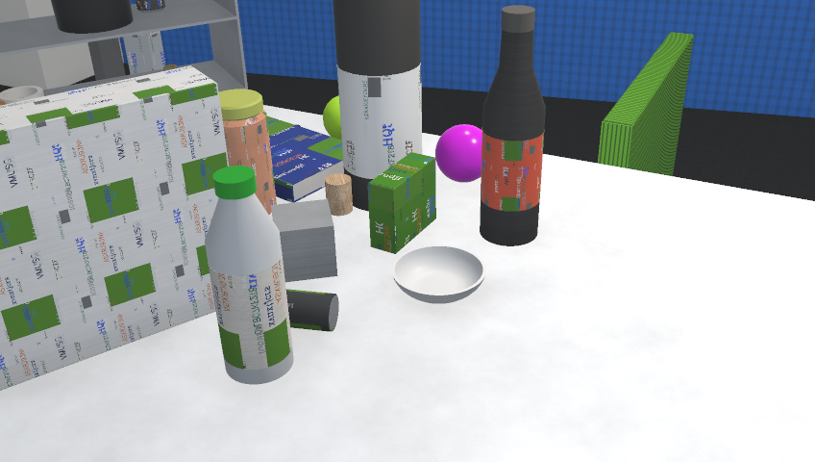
Input: Okay, the cube at (306, 240) versus the ball at (460, 153): which one's closer to the camera?
Output: For the cube at (306, 240) versus the ball at (460, 153), closer to the camera is the cube.
Input: Between pixel (412, 451) and the bottle at (512, 138), which is further from where the shot was taken?
Output: Out of the bottle at (512, 138) and pixel (412, 451), the one further from the camera is the bottle at (512, 138).
Input: How far does pixel (78, 334) lie from the point of view of this shot (metres)? Round it.
Output: Pixel (78, 334) appears at a camera distance of 0.68 m.
Input: How far away from the viewer does pixel (803, 190) sit (metres)? Round it.
Output: The range from the camera to pixel (803, 190) is 2.62 m.
Input: Tell me how far it is between the ball at (460, 153) and the bottle at (512, 138). [metres] Round it.
Output: The bottle at (512, 138) lies at a distance from the ball at (460, 153) of about 0.15 m.
